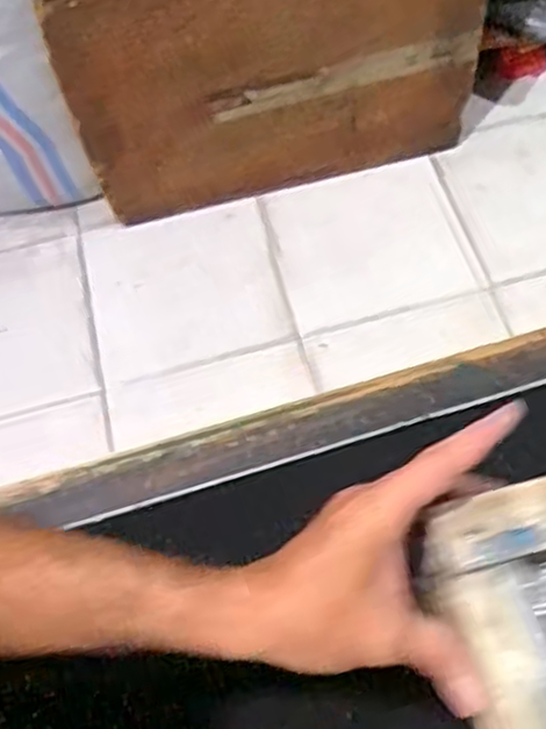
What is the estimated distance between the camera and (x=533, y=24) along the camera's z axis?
1.749 meters

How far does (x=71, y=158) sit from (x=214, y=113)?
309 millimetres

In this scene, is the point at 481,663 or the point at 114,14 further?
the point at 114,14

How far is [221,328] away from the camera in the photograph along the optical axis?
63.90 inches

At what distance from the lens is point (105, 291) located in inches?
66.44

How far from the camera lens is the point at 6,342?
1700 mm

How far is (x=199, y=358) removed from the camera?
1614mm

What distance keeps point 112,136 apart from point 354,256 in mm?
566

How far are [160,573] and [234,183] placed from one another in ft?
4.802

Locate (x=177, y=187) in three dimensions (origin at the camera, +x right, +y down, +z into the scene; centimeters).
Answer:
(-21.2, -39.3, 173.5)

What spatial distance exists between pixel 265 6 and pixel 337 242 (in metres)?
0.532

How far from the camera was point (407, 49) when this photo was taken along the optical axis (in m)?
1.539

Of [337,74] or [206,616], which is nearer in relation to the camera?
[206,616]

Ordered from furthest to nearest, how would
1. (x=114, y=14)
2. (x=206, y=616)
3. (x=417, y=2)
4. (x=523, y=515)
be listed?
(x=417, y=2), (x=114, y=14), (x=523, y=515), (x=206, y=616)

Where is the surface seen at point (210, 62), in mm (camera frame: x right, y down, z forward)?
(-117, -571, 1457)

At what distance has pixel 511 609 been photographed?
15.89 inches

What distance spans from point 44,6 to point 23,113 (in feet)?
0.905

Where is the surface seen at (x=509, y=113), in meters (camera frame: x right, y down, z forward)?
(0.557, -0.593, 1.844)

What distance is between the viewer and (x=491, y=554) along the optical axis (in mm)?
417

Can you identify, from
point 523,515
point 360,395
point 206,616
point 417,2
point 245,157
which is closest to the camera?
point 206,616

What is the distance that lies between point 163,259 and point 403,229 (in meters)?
0.522

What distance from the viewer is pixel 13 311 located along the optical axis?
68.13 inches

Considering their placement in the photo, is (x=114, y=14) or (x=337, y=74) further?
(x=337, y=74)
